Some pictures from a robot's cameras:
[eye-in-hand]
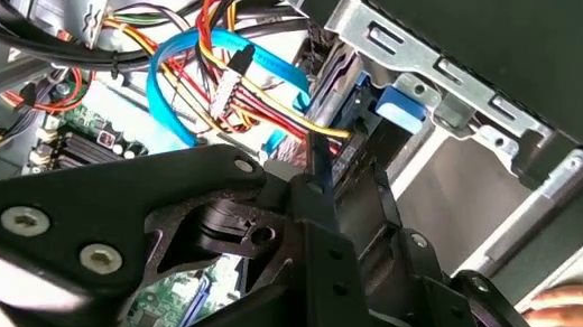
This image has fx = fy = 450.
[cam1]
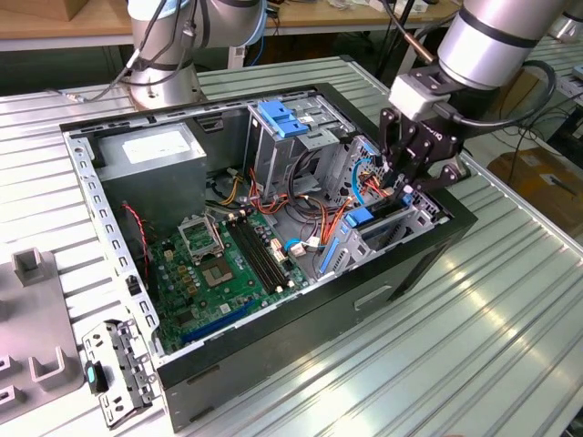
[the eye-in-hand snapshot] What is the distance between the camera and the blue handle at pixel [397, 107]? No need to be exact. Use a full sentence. Relative to the camera, the blue handle at pixel [397, 107] sits at a depth of 6 in.
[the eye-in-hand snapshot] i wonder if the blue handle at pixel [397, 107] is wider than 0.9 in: no
